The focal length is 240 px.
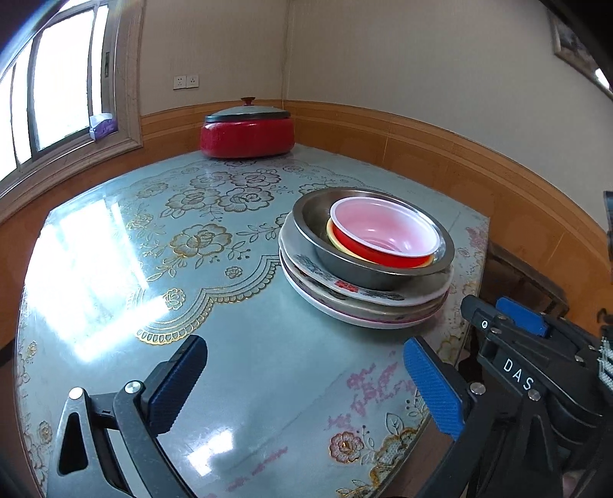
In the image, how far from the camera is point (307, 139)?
1.593m

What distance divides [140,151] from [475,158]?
1.828 metres

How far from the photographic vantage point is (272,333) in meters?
0.212

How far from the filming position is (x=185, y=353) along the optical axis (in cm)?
9.0

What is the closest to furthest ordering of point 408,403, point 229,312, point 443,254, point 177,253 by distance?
point 408,403, point 443,254, point 229,312, point 177,253

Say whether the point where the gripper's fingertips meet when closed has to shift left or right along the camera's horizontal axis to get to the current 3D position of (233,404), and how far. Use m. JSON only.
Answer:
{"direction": "left", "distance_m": 0.055}

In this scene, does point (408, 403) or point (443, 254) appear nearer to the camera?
point (408, 403)

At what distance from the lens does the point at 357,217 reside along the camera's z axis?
26.5 cm

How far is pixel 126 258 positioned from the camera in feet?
0.898

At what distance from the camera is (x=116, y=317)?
19.8cm

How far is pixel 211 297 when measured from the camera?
0.239 metres

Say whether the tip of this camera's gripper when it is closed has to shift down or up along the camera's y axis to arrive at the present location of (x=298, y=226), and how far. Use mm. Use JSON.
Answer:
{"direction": "up", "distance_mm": 71}

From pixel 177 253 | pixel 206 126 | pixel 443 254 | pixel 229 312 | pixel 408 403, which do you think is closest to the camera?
pixel 408 403

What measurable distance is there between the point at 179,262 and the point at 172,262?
10 millimetres

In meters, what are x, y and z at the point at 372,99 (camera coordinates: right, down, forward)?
(0.408, -1.013, 1.113)

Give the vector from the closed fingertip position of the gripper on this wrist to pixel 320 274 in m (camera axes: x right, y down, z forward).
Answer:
(0.014, -0.028, 0.071)

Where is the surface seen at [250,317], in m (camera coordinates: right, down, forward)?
(-0.053, 0.050, 0.225)

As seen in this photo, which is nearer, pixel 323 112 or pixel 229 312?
pixel 229 312

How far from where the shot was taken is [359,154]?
4.520ft

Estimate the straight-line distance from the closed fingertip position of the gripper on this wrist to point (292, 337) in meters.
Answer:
0.086

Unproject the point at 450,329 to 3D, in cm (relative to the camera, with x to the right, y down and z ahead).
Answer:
(16.5, 7.1, 22.2)

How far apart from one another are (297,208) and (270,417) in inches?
7.73

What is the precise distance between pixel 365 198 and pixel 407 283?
120 mm

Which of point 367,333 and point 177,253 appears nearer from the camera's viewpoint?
point 367,333

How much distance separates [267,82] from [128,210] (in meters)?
1.557

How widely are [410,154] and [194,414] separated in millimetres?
1434

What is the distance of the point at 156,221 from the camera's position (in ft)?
1.160
